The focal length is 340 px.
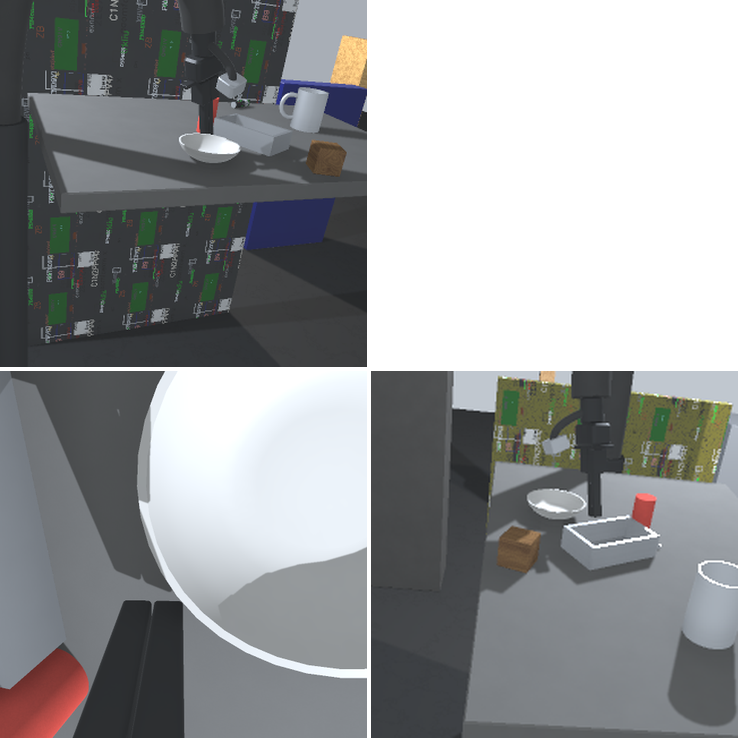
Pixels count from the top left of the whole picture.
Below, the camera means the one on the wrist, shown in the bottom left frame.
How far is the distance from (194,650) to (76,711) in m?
0.086

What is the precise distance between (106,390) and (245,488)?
0.062 meters

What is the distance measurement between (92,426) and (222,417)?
5.3cm

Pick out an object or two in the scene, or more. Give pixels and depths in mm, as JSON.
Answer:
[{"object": "cylinder", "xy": [27, 703], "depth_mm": 140}, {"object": "bowl", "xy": [288, 512], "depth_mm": 113}]

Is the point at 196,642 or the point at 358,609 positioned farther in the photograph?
the point at 196,642

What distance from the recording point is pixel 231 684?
0.479 ft

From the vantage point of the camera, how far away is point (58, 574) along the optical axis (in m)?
0.156

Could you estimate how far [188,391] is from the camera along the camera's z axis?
0.310ft

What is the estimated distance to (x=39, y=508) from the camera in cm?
14.8

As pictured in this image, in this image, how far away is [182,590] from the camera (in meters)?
0.108

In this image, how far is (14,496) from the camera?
134 millimetres

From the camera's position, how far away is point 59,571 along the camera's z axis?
15.6 cm

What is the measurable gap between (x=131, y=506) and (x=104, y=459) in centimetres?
2.1

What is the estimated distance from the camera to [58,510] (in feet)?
0.476

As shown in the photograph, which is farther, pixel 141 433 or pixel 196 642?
pixel 196 642

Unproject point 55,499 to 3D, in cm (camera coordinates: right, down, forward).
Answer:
(-5.6, -2.4, 14.4)

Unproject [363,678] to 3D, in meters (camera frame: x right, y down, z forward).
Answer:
(0.066, 0.046, 0.127)
